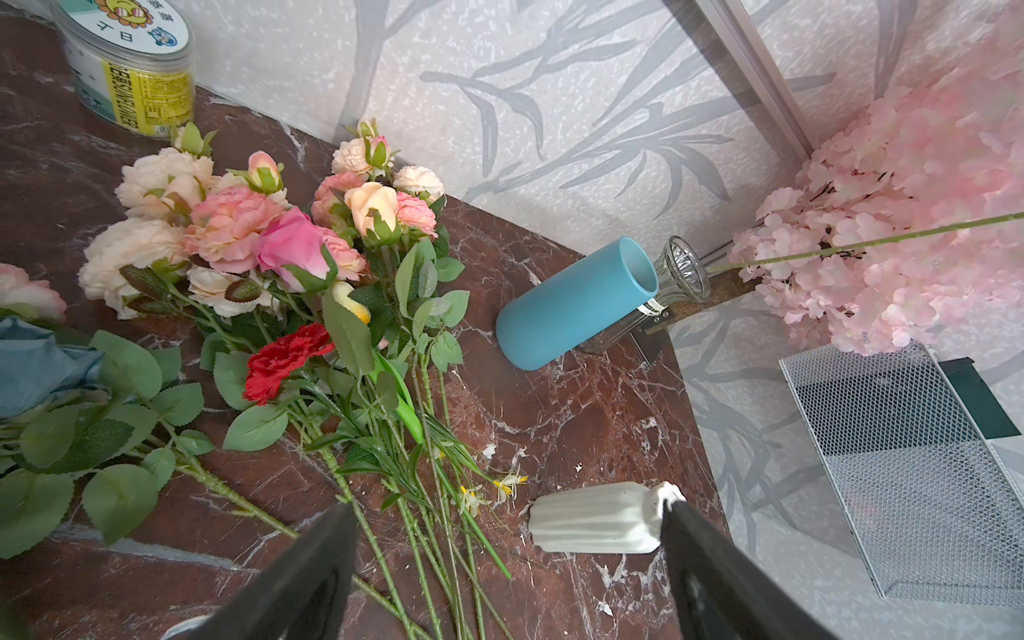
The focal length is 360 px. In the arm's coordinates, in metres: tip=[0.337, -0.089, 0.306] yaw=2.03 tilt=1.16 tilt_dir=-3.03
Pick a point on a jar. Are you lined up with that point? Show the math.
Jar: at (132, 84)
Going straight down, the gripper lands at: (291, 552)
Error right in the image ≈ -0.225 m
Error up in the image ≈ 0.313 m
Image right, in the arm's axes = (cos(yaw), sin(yaw)) = (cos(2.03), sin(2.03)) = (-0.443, 0.896)
Image up, in the arm's axes = (-sin(yaw), cos(yaw)) = (-0.896, -0.443)
Move = error right × image right + error up × image up = -0.225 × (-0.443, 0.896) + 0.313 × (-0.896, -0.443) = (-0.181, -0.340) m
Target = tip + move = (0.337, -0.089) + (-0.181, -0.340) = (0.156, -0.429) m
Distance to move = √((-0.181)² + (-0.340)²) = 0.385 m
Lined up (within 0.02 m)? 0.385 ≥ 0.02, so no
